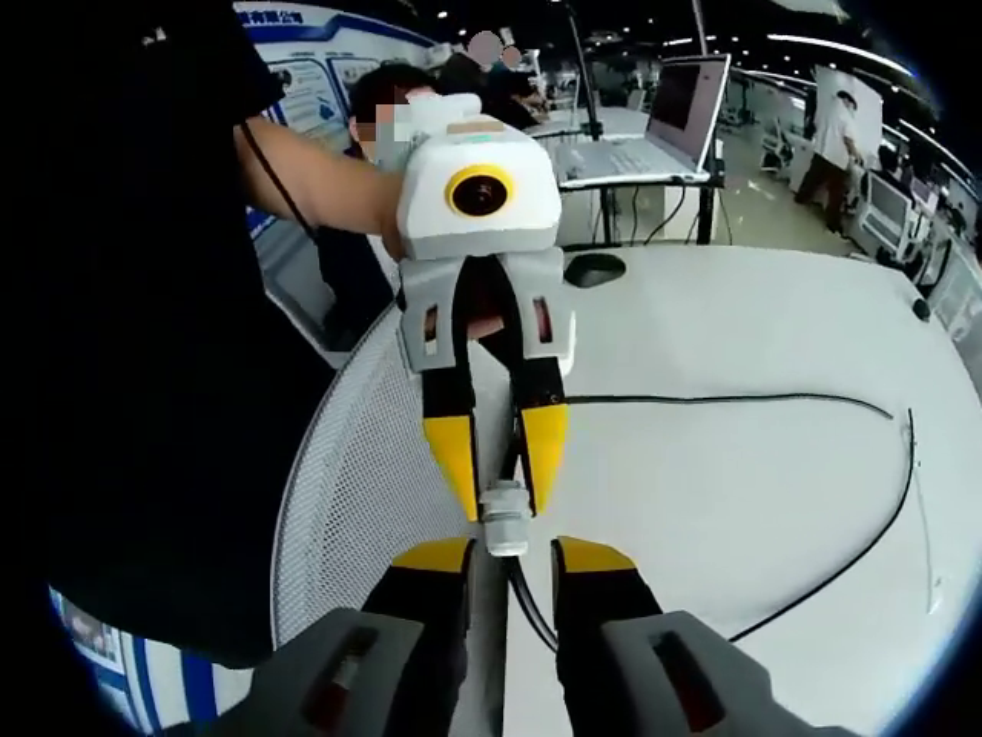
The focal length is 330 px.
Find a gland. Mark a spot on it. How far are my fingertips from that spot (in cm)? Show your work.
Where the fingertips would meet: pixel (512, 531), depth: about 12.5 cm
Gland: pixel (505, 521), depth: about 12.3 cm
Ahead = object depth - fingertip depth = 12.3 - 12.5 = -0.2 cm
Right of the fingertips: about -0.3 cm
Down from the fingertips: about -0.6 cm
Total distance = sqrt(ahead^2 + right^2 + down^2) = sqrt((-0.2)^2 + (-0.3)^2 + (-0.6)^2) = 0.7 cm
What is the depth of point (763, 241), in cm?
162.7
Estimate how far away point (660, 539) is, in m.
0.247
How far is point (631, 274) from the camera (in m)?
0.479
